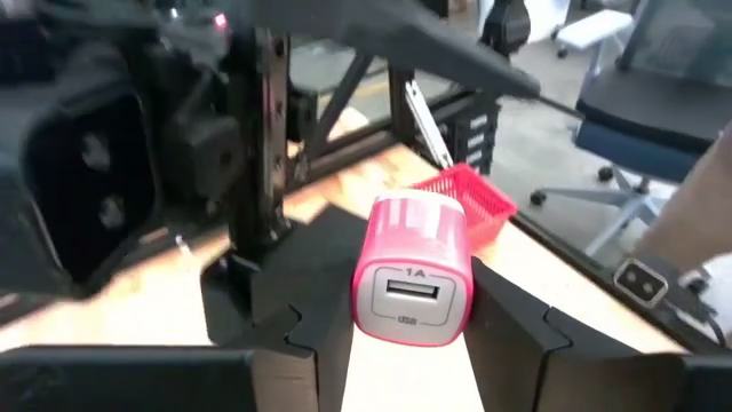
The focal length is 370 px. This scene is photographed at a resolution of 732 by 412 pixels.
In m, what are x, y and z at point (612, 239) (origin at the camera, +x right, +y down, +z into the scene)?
(0.930, 0.115, 1.404)

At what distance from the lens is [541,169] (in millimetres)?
1791

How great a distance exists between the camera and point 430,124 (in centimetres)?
63.5

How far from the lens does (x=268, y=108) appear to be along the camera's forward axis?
0.13 metres

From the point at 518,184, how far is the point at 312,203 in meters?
1.37

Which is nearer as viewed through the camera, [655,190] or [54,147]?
[54,147]

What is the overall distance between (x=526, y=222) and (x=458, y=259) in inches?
18.90

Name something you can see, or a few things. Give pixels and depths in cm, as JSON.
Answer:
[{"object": "pink charger", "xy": [412, 268], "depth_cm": 9.0}]

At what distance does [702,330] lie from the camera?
38.6cm

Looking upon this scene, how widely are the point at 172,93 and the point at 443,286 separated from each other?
0.310 feet

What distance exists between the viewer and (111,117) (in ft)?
0.29

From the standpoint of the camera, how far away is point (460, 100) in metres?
0.77

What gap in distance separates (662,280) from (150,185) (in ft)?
1.54

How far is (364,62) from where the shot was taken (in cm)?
58.3

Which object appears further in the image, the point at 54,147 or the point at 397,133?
the point at 397,133

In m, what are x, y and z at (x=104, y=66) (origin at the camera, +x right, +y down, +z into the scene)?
(-0.065, -0.035, 0.089)

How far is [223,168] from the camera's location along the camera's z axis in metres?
0.12

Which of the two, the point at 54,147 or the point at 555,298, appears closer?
the point at 54,147
